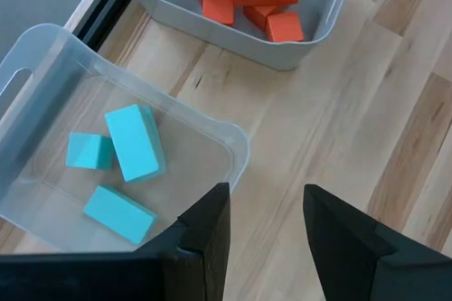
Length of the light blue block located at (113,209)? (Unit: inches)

about 2.3 inches

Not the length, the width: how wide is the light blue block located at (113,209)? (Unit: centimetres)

about 3.2 centimetres

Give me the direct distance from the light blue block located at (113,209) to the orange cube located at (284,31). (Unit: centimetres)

about 22.9 centimetres

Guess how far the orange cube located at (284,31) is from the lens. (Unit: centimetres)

about 27.7 centimetres

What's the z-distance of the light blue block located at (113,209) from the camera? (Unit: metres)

about 0.265 metres

